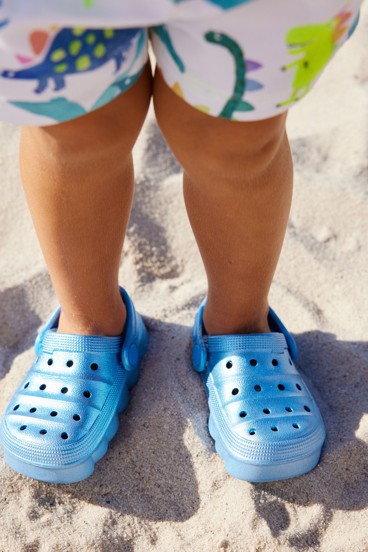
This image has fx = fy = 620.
Q1. What gripper opening do I need for the metallic blue clog at 258,403 (mm)?
A1. 71mm.

Q2. How far away does the metallic blue clog at 258,403 sit from the point where this was shot (mm)?
A2. 424mm.

